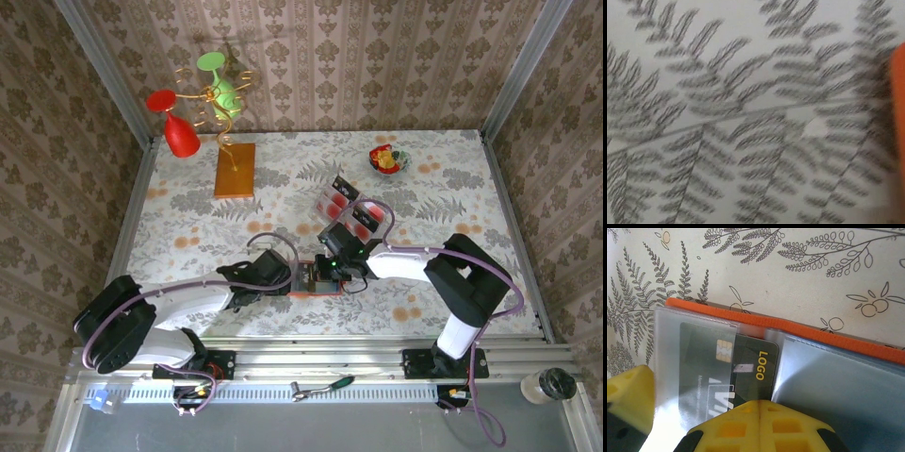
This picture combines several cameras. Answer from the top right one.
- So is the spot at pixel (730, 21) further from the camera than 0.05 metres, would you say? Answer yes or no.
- Yes.
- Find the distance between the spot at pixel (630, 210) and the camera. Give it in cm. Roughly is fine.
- 11 centimetres.
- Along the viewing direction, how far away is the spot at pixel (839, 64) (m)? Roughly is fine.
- 0.12 metres.
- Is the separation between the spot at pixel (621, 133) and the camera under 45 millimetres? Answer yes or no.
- No.
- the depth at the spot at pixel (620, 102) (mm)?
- 108 millimetres.
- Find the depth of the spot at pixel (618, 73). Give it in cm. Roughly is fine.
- 11 centimetres.
